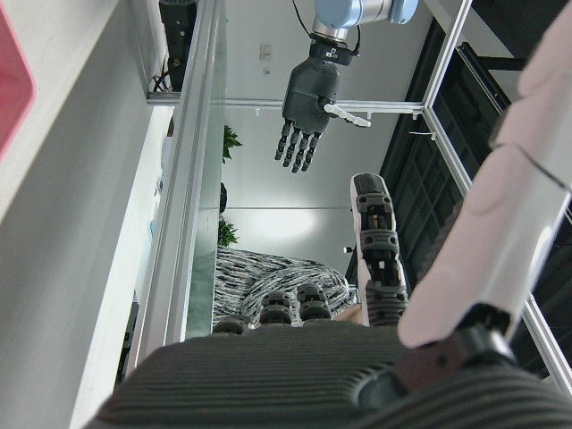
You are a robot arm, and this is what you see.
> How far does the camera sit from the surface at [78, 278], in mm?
Estimated at 621 millimeters.
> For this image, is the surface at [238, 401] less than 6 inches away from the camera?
Yes
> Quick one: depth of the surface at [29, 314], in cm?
Depth: 48.1 centimeters.
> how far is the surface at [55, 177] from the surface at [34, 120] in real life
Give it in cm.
Around 8.3 centimeters, point to point.
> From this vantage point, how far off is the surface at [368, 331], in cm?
Roughly 12.8 centimeters.
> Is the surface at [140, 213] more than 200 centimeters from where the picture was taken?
No
